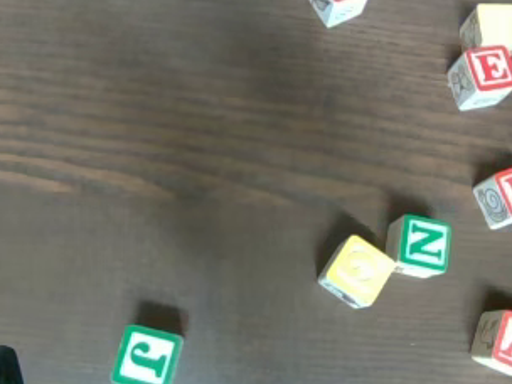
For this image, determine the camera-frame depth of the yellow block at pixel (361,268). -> About 12.1 in
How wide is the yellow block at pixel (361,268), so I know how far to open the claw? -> About 1.3 in
